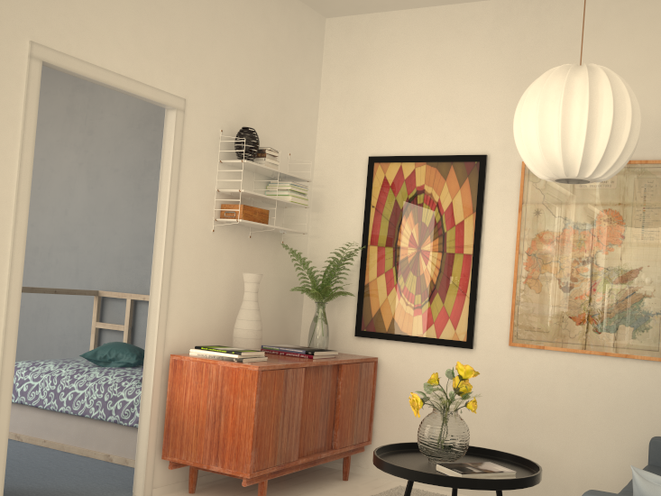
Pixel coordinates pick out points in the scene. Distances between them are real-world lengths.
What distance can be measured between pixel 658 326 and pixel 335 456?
1.90 metres

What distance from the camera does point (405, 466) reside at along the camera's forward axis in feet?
11.6

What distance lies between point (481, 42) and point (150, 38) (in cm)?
196

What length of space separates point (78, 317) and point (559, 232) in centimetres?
375

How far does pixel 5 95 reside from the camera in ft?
10.6

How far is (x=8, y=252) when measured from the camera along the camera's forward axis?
129 inches

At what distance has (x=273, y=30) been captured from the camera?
481cm

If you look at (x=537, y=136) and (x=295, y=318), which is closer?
(x=537, y=136)

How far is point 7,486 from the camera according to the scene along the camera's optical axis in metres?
4.05

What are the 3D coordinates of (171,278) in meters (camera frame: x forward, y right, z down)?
(4.12, -0.81, 0.16)

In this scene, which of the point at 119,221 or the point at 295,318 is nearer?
the point at 295,318

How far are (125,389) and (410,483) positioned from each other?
2002 millimetres

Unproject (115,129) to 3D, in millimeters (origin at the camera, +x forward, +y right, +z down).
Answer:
(6196, -1639, -905)

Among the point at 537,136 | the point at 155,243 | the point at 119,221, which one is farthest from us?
the point at 119,221

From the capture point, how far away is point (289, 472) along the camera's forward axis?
4.12 m

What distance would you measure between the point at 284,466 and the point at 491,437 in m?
1.25

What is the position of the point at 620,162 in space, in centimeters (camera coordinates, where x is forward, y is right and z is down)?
(338, 124, -36)

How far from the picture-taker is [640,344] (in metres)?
4.13

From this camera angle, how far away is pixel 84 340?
20.3ft

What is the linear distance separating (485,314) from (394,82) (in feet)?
5.13

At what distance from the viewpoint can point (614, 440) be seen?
4167mm

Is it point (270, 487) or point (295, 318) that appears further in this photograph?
point (295, 318)

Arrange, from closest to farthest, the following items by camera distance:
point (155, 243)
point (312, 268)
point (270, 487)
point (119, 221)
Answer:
point (155, 243)
point (270, 487)
point (312, 268)
point (119, 221)
